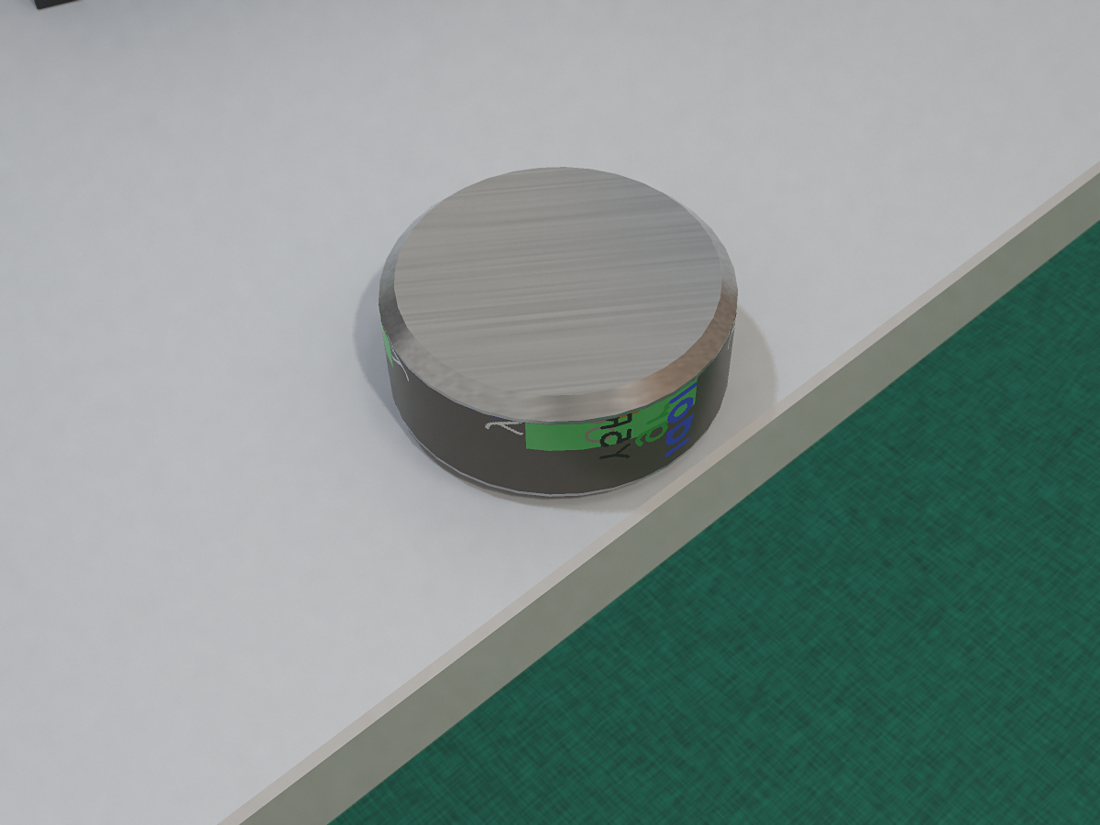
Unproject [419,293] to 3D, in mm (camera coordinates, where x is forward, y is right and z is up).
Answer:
(325, -30, 28)

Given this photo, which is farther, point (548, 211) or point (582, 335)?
point (548, 211)

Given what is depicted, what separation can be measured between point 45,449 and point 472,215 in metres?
0.119

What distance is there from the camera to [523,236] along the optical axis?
33.7 cm

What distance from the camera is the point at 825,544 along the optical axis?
3.892 feet

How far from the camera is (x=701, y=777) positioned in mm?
1049

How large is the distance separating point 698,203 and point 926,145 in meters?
0.073

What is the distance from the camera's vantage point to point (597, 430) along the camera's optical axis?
30.8 cm

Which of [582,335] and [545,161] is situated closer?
[582,335]

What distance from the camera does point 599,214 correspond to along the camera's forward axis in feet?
1.122

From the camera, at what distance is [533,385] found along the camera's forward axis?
1.004 ft

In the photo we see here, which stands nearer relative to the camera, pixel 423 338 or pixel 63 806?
pixel 63 806

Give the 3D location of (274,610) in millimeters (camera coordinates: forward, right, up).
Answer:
(311, -61, -44)

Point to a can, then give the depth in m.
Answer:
(558,330), 0.317 m

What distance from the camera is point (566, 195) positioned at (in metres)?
0.347

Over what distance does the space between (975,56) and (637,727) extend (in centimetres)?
73.1

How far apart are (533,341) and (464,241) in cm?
3.7

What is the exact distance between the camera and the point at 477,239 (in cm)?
33.7
